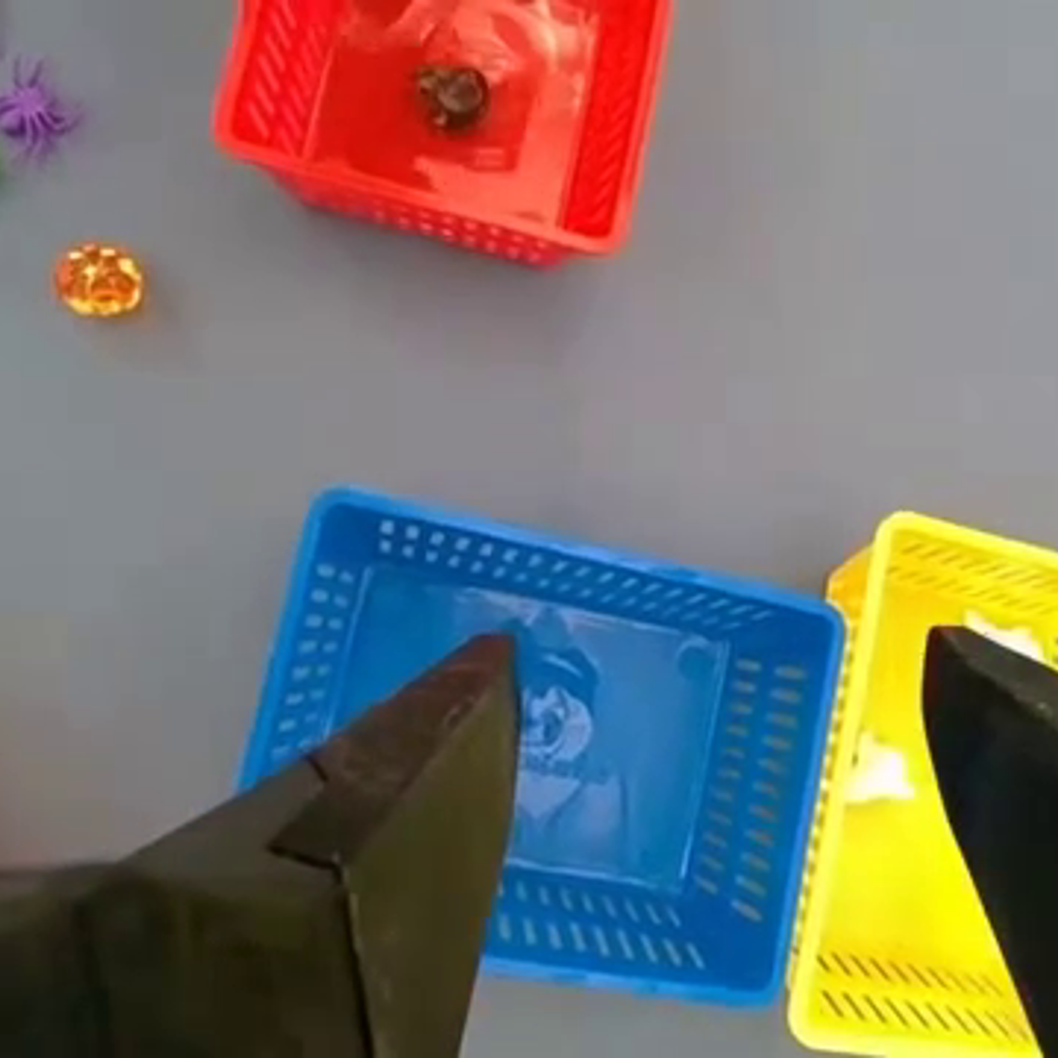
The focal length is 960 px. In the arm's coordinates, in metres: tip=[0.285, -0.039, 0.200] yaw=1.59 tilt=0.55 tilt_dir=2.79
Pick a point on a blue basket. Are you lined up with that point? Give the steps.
Blue basket: at (674, 665)
Spot straight below the gripper: (523, 674)
Gap right in the picture: about 0.051 m
Gap up in the picture: about 0.002 m
Picture right, in the arm's axes = (cos(yaw), sin(yaw)) = (cos(1.59), sin(1.59)) = (-0.019, 1.000)
Picture up, in the arm's axes = (-sin(yaw), cos(yaw)) = (-1.000, -0.019)
Move = gap right * picture right + gap up * picture up = 0.051 * (-0.019, 1.000) + 0.002 * (-1.000, -0.019) = (-0.003, 0.051) m
New position = tip + move = (0.285, -0.039) + (-0.003, 0.051) = (0.282, 0.012) m
Length of the move = sqrt((-0.003)^2 + 0.051^2) = 0.051 m
Lined up (within 0.02 m)? 0.051 >= 0.02, so no
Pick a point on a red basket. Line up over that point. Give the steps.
Red basket: at (518, 189)
Spot straight below the gripper: (523, 674)
Gap right in the picture: about -0.005 m
Gap up in the picture: about 0.161 m
Picture right, in the arm's axes = (cos(yaw), sin(yaw)) = (cos(1.59), sin(1.59)) = (-0.019, 1.000)
Picture up, in the arm's axes = (-sin(yaw), cos(yaw)) = (-1.000, -0.019)
Move = gap right * picture right + gap up * picture up = -0.005 * (-0.019, 1.000) + 0.161 * (-1.000, -0.019) = (-0.161, -0.008) m
New position = tip + move = (0.285, -0.039) + (-0.161, -0.008) = (0.124, -0.047) m
Length of the move = sqrt((-0.161)^2 + (-0.008)^2) = 0.161 m
Lined up to begin with (within 0.02 m)? 0.161 >= 0.02, so no
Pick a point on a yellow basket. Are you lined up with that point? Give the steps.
Yellow basket: at (903, 988)
Spot straight below the gripper: (523, 674)
Gap right in the picture: about 0.121 m
Gap up in the picture: about -0.099 m
Picture right, in the arm's axes = (cos(yaw), sin(yaw)) = (cos(1.59), sin(1.59)) = (-0.019, 1.000)
Picture up, in the arm's axes = (-sin(yaw), cos(yaw)) = (-1.000, -0.019)
Move = gap right * picture right + gap up * picture up = 0.121 * (-0.019, 1.000) + (-0.099) * (-1.000, -0.019) = (0.097, 0.123) m
New position = tip + move = (0.285, -0.039) + (0.097, 0.123) = (0.382, 0.084) m
Length of the move = sqrt(0.097^2 + 0.123^2) = 0.157 m
Lined up (within 0.02 m)? 0.157 >= 0.02, so no
